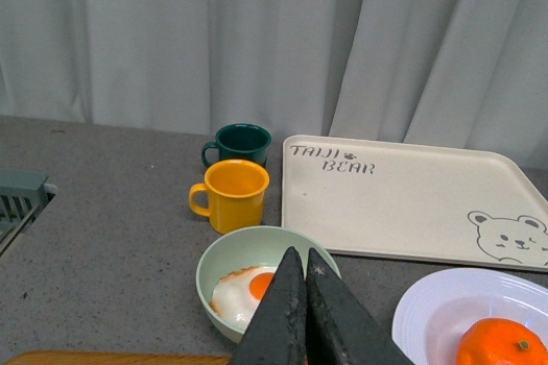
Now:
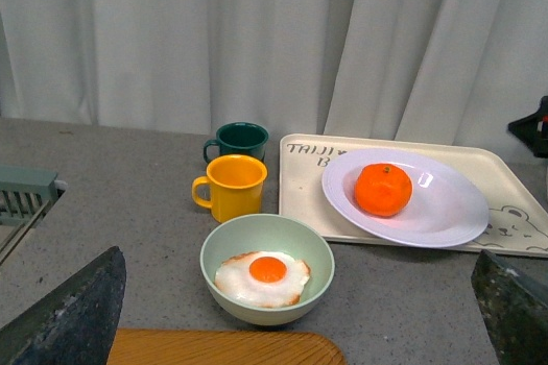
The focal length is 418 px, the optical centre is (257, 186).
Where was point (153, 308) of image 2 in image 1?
[145, 328]
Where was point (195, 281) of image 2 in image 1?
[191, 298]
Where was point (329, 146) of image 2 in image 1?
[335, 148]
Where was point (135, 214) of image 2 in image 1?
[128, 221]
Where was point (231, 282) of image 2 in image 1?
[229, 301]
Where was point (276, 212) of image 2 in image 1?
[278, 221]
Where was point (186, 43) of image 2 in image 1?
[184, 38]
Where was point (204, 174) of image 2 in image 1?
[202, 180]
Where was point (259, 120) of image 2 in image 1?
[261, 120]
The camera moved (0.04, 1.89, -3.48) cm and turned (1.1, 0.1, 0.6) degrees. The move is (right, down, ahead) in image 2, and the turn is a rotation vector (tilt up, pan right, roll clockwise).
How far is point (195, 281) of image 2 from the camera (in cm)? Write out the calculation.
Same point in image 1: (191, 298)
Lens distortion: small
Corrected for the turn = (191, 298) rotated by (-1.1, -0.1, -0.6) degrees = (191, 307)
Parallax in y = 307 - 281 = 26 px
Pixels from centre = 307 - 186 = 121 px
Depth = (focal length · move down - pixels from centre · move ahead) / parallax = (418 · 1.89 - 121 · (-3.48)) / 26 = (790.02 - (-421.08)) / 26 = 1211.1 / 26 = 46.6 cm
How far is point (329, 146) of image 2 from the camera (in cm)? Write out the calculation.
Same point in image 1: (335, 148)
Lens distortion: small
Corrected for the turn = (335, 148) rotated by (-1.1, -0.1, -0.6) degrees = (334, 155)
Parallax in y = 155 - 146 = 9 px, too small to triangulate
Depth ≈ 73.2 cm
